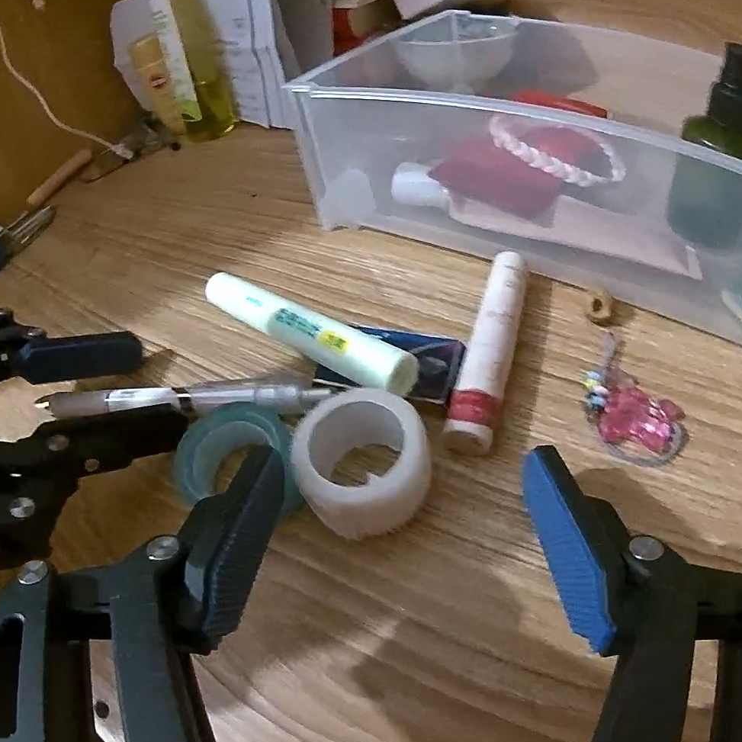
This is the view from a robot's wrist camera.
Claim one: the white tape roll near (361, 458) sits left of the red-capped tube near (486, 351). Claim two: the white tape roll near (361, 458) sits right of the red-capped tube near (486, 351). Which claim is false, the second claim or the first claim?
the second claim
Suppose a hand passes sideways just in front of the lens, blocking the teal tape roll near (226, 443) later than the red-capped tube near (486, 351). From which side, right or left, did it enter?
right
If the left and right halves of the photo were swapped, would the teal tape roll near (226, 443) end up in the right half?
yes
Suppose the image is rotated 180 degrees. Which of the green-white tube near (310, 340) or the white tape roll near (361, 458) would end up nearer the top edge?
the white tape roll
